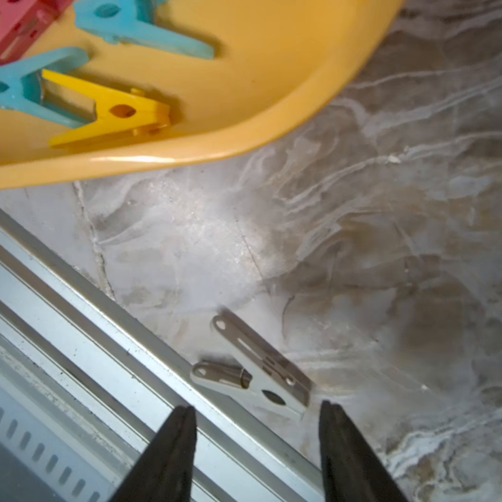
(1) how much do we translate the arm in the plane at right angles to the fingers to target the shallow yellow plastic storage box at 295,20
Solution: Right: 1.2 centimeters, up: 10.4 centimeters
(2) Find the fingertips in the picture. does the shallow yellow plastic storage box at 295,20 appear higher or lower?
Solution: Higher
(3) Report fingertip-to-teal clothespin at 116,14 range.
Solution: 14.4 centimeters
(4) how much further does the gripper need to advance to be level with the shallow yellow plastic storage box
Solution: 7.7 centimeters
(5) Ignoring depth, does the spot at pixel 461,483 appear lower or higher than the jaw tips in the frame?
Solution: Lower
